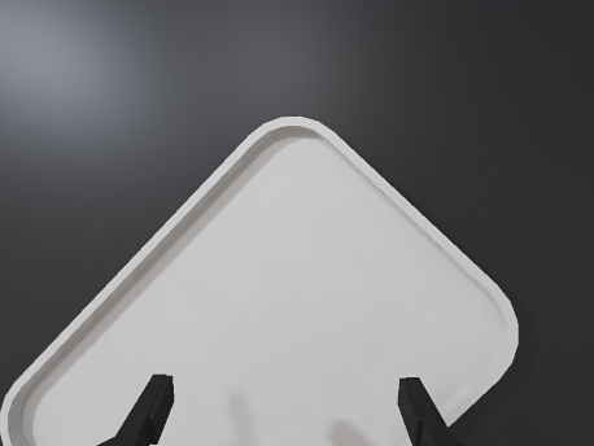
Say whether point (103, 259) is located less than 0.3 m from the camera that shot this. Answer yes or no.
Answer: Yes
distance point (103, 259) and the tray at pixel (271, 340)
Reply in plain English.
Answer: Close to 0.104 m.
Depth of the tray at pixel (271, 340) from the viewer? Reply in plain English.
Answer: The camera is 0.206 m from the tray at pixel (271, 340).
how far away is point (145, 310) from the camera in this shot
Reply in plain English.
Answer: Looks like 0.214 m.
